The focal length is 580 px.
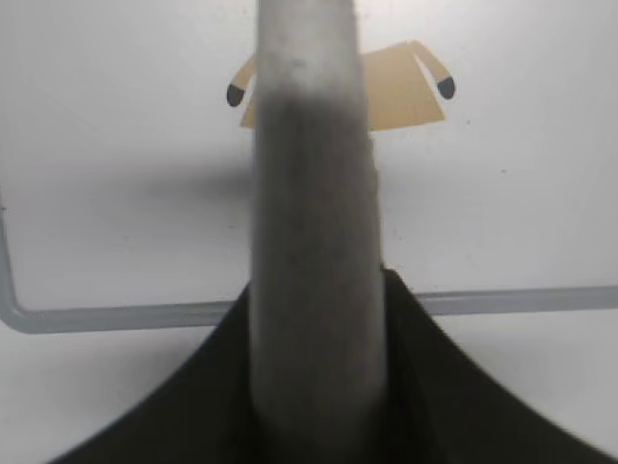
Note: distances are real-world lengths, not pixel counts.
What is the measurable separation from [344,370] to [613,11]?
13.6 centimetres

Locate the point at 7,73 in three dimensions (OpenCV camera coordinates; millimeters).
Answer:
(-89, -47, 172)

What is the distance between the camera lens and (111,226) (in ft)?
0.60

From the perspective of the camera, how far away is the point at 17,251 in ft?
0.62

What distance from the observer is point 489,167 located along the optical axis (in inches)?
6.80

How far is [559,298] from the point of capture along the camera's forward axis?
183 millimetres

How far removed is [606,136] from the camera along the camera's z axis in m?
0.17

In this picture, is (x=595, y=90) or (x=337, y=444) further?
(x=595, y=90)

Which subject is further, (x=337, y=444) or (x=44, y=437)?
(x=44, y=437)

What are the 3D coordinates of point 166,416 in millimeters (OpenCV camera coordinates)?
(-18, 23, 74)

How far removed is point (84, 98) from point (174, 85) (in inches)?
1.08

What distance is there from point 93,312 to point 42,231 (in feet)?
0.10

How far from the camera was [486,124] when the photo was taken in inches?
6.65

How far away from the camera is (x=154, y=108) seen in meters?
0.17

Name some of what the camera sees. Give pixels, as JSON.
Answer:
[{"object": "grey handle", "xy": [310, 170]}]

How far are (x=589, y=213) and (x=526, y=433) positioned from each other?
0.13 m

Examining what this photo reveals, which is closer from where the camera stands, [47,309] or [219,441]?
[219,441]

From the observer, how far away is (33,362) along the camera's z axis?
204mm
